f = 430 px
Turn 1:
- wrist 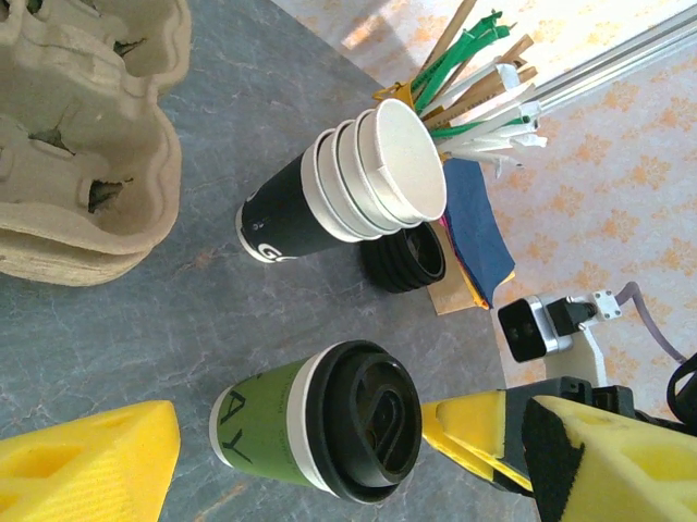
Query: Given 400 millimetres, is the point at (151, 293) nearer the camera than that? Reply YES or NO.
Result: YES
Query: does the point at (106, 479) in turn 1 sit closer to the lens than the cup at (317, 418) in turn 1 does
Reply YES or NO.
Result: YES
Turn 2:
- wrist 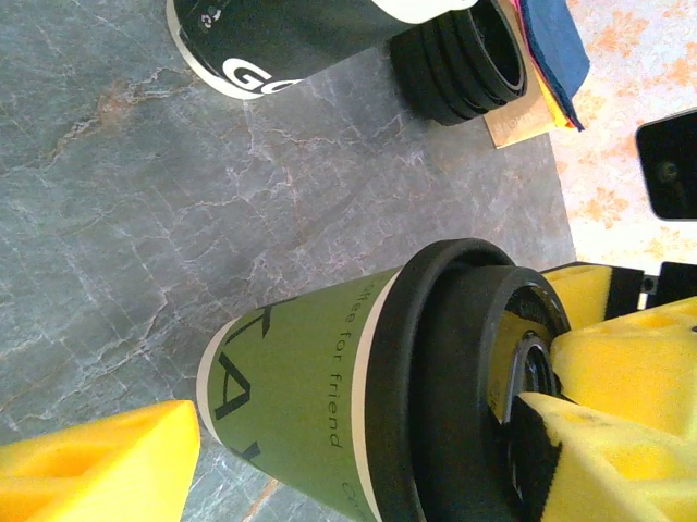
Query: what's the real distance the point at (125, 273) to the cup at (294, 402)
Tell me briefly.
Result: Approximately 85 millimetres.
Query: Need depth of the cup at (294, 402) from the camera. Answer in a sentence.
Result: It's roughly 115 millimetres from the lens.
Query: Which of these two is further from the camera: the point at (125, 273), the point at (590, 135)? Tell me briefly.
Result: the point at (590, 135)
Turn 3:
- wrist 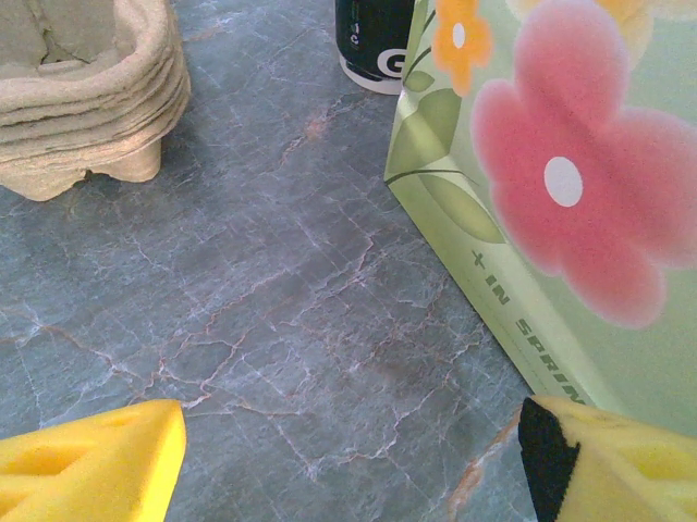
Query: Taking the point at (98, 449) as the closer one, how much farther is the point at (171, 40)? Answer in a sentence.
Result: My estimate is 86 millimetres.
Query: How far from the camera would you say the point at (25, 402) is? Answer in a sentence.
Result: Its depth is about 153 millimetres.
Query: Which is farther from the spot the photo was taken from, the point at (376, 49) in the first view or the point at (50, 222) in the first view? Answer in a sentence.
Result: The point at (376, 49) in the first view is more distant.
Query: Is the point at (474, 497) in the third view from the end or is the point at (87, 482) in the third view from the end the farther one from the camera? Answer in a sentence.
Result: The point at (474, 497) in the third view from the end, it's more distant.
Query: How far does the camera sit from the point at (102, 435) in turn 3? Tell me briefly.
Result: About 74 millimetres.
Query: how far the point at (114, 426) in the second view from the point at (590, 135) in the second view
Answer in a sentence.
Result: It's about 672 millimetres.
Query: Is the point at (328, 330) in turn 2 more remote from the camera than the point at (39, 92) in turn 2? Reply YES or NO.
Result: NO
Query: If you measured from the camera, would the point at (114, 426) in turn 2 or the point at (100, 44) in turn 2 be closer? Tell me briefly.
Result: The point at (114, 426) in turn 2, I think.
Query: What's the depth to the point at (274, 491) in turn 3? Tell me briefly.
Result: Close to 145 millimetres.
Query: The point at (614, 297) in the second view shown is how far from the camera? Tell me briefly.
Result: About 184 millimetres from the camera.
